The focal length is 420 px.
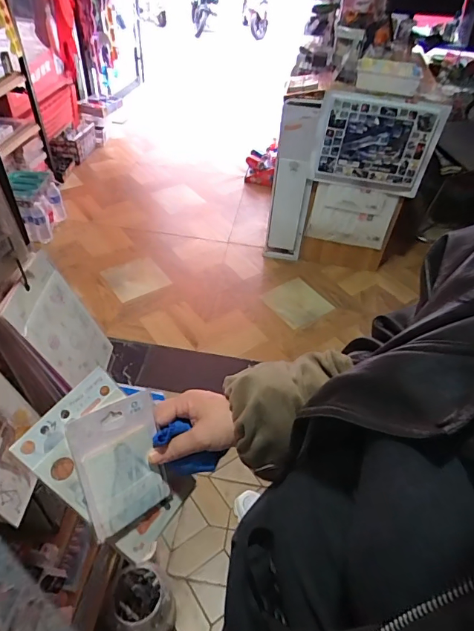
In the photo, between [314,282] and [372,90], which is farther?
[314,282]

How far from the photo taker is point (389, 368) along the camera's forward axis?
10.66 inches

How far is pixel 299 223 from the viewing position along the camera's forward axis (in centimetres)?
195.6

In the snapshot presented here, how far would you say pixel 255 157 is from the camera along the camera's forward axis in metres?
2.464

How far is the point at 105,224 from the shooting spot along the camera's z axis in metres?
2.207

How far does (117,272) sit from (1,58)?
43.29 inches

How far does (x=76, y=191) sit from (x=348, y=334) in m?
1.663

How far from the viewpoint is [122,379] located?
1.568 meters

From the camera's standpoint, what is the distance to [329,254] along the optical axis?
2027mm

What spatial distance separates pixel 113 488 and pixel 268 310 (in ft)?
4.876

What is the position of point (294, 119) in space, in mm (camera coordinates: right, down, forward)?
(224, -761, 1646)

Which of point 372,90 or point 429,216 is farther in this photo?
point 429,216

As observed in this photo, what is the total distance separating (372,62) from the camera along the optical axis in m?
1.594

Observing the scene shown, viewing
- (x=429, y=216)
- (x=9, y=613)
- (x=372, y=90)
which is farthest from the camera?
(x=429, y=216)

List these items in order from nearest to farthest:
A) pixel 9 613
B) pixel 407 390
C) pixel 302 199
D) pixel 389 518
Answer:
pixel 389 518, pixel 407 390, pixel 9 613, pixel 302 199

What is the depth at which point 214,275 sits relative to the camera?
2.012 m

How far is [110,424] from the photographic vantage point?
40.6 cm

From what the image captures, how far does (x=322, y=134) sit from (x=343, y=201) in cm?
31.5

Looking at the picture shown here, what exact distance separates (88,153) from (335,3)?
5.153 feet

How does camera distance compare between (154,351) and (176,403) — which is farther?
(154,351)

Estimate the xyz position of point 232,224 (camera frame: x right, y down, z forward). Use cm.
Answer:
(-2.1, -47.7, 222.2)

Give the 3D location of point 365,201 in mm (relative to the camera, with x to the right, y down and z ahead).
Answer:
(548, -488, 1812)

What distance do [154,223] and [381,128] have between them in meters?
1.209
